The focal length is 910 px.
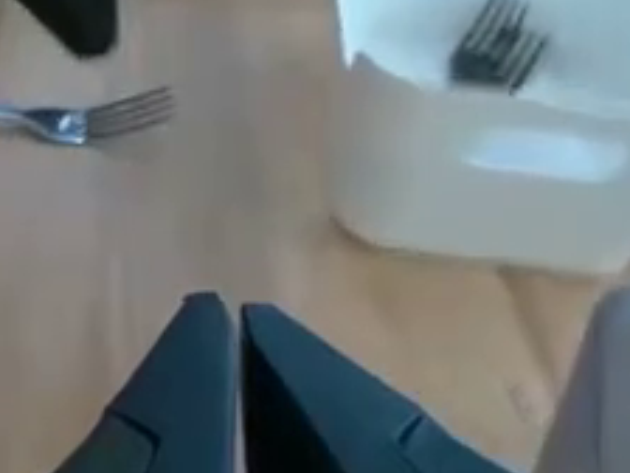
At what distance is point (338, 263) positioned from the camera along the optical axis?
0.363 metres

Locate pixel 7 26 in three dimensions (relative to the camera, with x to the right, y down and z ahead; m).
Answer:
(-0.156, -0.106, 0.440)

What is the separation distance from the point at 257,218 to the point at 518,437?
0.126 meters

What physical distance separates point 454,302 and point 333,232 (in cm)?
5.4

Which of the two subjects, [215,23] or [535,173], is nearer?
[535,173]

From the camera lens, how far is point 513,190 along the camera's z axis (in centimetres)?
34.8

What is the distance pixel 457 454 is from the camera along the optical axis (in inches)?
2.83

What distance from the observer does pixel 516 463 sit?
0.310 meters

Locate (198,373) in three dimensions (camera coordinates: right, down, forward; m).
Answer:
(-0.011, 0.012, 0.082)

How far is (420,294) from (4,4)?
0.871ft

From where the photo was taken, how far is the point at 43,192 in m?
0.354

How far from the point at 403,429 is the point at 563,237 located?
31.0 cm

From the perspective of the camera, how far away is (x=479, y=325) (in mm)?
353

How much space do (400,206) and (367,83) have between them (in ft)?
0.175

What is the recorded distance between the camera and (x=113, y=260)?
0.335 metres

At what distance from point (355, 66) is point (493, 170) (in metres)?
0.062

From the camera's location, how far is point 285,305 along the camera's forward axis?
13.34 inches

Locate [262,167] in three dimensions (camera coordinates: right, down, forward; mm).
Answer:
(-23, -30, 397)

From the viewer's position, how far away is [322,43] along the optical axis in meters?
0.489
